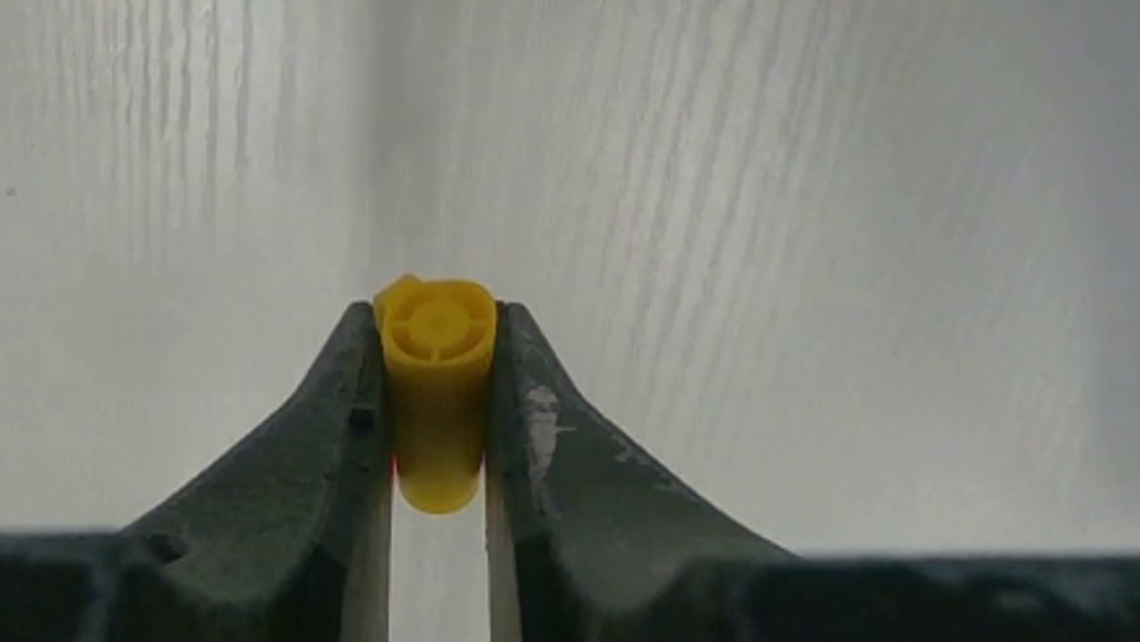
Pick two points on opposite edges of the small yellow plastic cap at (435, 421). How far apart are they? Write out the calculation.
Actual span ≈ 2.7 cm
Endpoints: (435, 283), (435, 512)
Span in the image = 512 - 283 = 229 px
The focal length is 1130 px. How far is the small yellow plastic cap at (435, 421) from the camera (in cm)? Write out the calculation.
Depth = focal length · actual span / span in the image = 1130 · 2.7 / 229 = 13.3 cm
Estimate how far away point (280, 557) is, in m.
0.071
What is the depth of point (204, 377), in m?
0.191
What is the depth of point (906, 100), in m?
0.175
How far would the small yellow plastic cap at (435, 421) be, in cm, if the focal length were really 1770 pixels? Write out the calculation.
Depth = focal length · actual span / span in the image = 1770 · 2.7 / 229 = 20.9 cm
